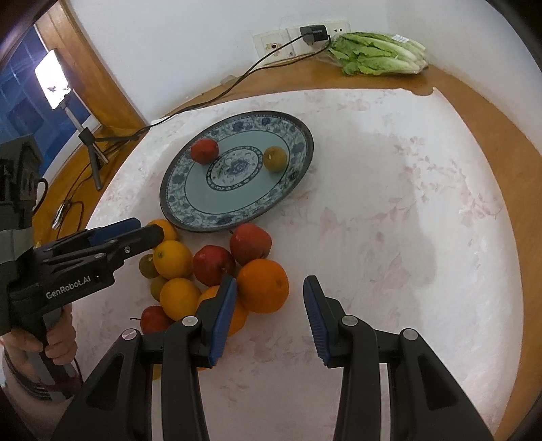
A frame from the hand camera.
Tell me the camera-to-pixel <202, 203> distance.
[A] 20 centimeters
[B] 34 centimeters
A
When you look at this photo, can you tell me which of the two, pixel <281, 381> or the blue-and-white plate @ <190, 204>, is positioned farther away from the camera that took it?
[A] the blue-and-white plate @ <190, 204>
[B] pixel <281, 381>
A
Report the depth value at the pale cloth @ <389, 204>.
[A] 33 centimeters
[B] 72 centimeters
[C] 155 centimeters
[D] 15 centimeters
D
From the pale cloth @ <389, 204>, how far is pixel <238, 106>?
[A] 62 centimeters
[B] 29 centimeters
B
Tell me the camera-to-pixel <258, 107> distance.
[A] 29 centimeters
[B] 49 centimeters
A
